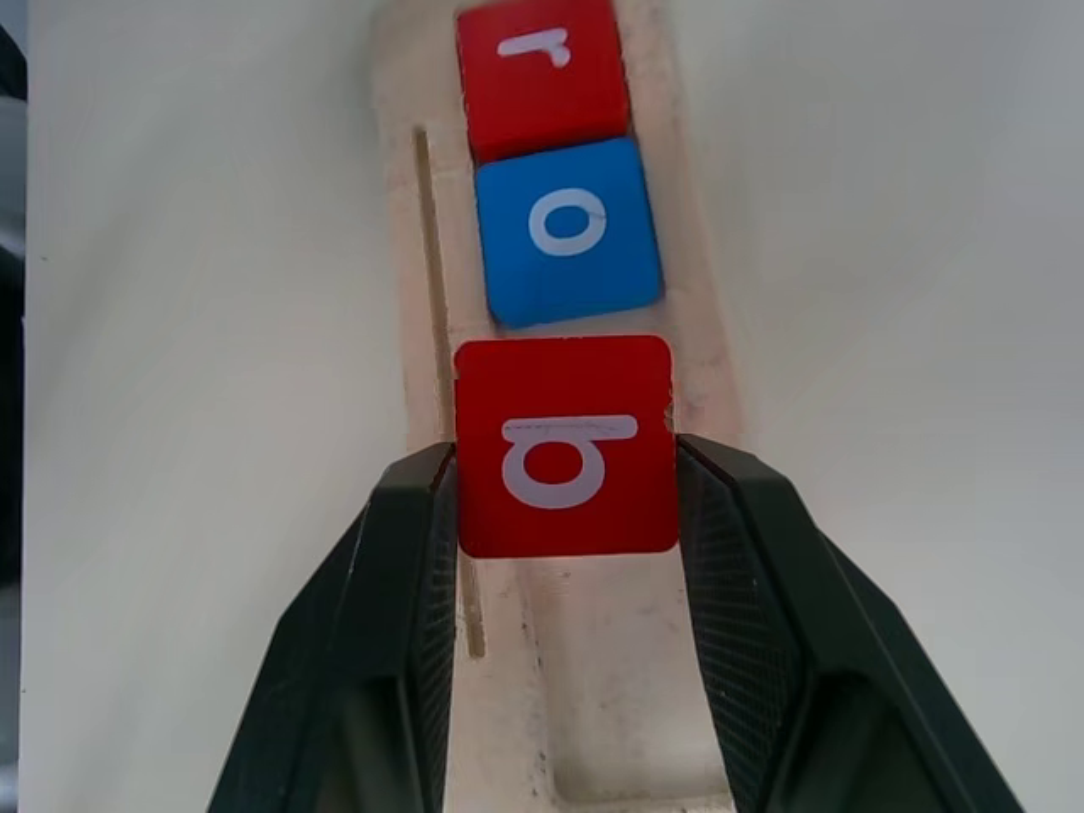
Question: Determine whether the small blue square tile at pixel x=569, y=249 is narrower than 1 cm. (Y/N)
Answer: N.

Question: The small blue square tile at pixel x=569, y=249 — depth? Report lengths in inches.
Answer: Roughly 4.7 in.

